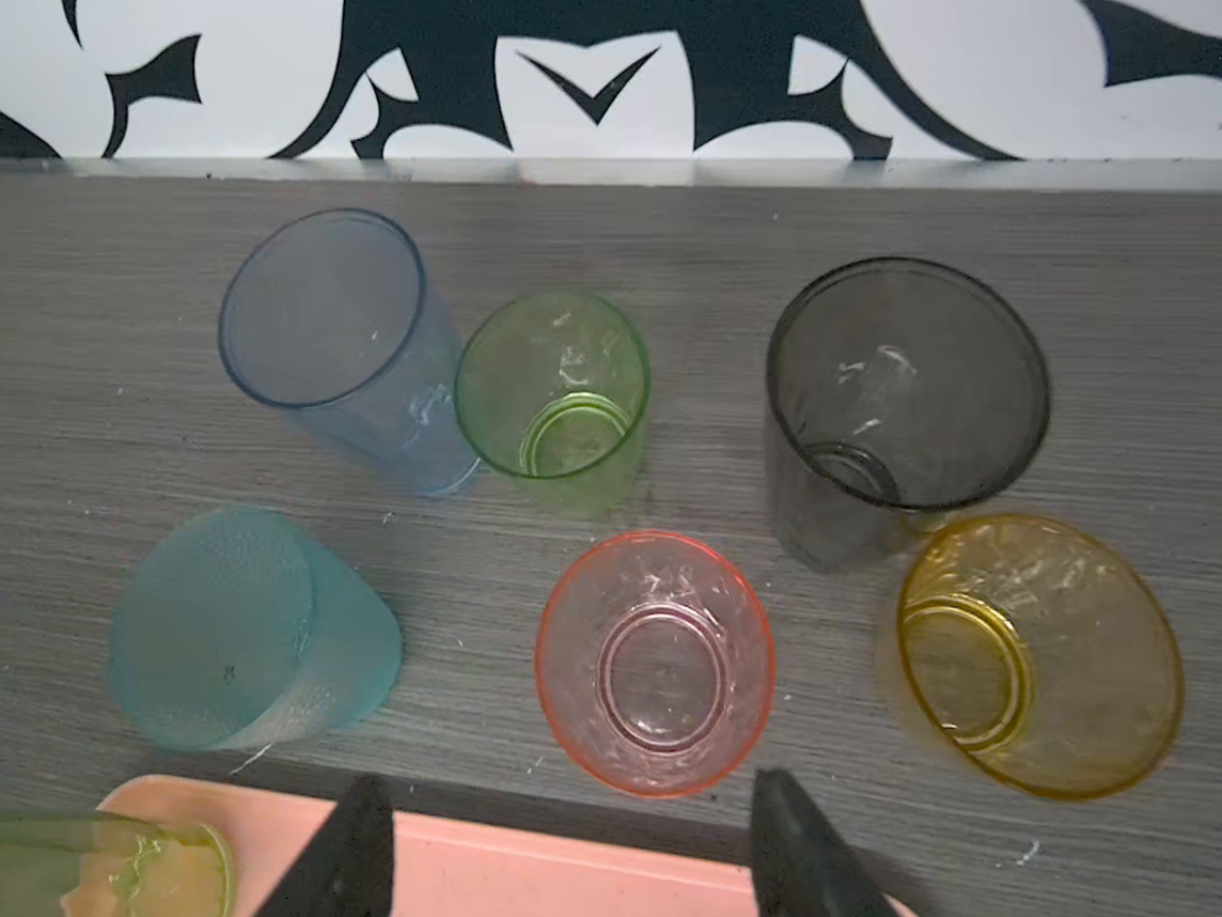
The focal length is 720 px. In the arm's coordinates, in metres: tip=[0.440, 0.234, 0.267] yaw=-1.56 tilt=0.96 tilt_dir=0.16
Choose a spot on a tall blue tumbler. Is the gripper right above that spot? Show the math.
Tall blue tumbler: at (257, 642)
Where the gripper would land: (671, 796)
Offset right in the picture: about -0.139 m
Offset up in the picture: about 0.045 m
Picture right, in the arm's axes = (cos(yaw), sin(yaw)) = (cos(-1.56), sin(-1.56)) = (0.011, -1.000)
Picture up, in the arm's axes = (-sin(yaw), cos(yaw)) = (1.000, 0.011)
Move = offset right * picture right + offset up * picture up = -0.139 * (0.011, -1.000) + 0.045 * (1.000, 0.011) = (0.043, 0.139) m
Target = tip + move = (0.440, 0.234) + (0.043, 0.139) = (0.483, 0.373) m
Distance to move = sqrt(0.043^2 + 0.139^2) = 0.145 m
Lined up (within 0.02 m)? 0.145 >= 0.02, so no
